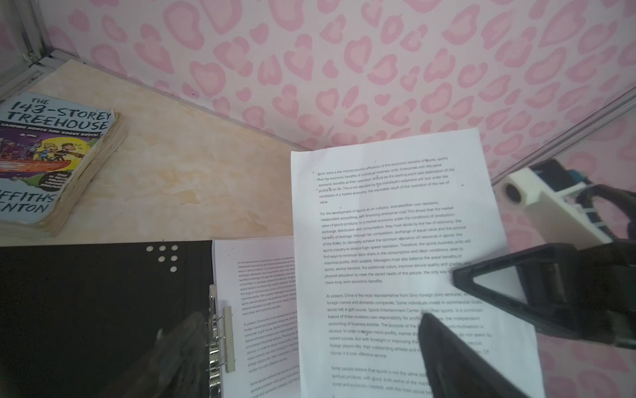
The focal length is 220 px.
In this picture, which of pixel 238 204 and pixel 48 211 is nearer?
pixel 48 211

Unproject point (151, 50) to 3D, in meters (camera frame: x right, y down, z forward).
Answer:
(-0.315, -0.276, 0.442)

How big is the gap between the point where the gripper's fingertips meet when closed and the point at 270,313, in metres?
0.267

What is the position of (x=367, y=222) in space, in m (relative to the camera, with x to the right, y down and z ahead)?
(0.061, 0.024, 0.235)

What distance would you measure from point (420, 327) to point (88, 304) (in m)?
0.342

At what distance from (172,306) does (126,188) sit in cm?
18.4

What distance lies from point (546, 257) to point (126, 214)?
47.8 centimetres

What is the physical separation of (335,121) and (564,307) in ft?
1.640

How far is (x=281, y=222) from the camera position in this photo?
43.4 cm

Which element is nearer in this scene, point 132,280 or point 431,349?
point 431,349

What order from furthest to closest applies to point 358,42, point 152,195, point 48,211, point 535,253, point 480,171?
point 358,42
point 152,195
point 48,211
point 480,171
point 535,253

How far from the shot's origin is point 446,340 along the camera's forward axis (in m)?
0.075

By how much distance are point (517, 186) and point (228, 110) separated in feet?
1.799

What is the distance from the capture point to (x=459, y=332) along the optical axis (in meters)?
0.197

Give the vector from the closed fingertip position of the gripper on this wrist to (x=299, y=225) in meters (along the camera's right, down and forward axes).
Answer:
(-0.010, -0.023, 0.153)

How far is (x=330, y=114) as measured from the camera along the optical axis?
55.7 cm

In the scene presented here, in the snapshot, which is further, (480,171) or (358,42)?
(358,42)

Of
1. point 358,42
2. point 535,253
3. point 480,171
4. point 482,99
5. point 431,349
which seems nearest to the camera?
point 431,349

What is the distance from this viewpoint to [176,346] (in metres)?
0.076

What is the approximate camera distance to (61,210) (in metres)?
0.266

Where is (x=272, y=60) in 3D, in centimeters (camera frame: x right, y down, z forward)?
(-7.8, -26.9, 46.3)

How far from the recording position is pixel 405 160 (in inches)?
9.58

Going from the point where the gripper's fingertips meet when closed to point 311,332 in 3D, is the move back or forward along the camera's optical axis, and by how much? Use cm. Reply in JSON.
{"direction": "forward", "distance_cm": 12.3}

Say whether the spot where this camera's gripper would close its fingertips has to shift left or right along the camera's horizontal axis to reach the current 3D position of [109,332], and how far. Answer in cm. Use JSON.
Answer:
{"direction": "left", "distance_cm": 22.2}

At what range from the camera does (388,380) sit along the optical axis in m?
0.197

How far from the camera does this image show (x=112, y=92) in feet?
1.367

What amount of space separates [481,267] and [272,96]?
0.489 m
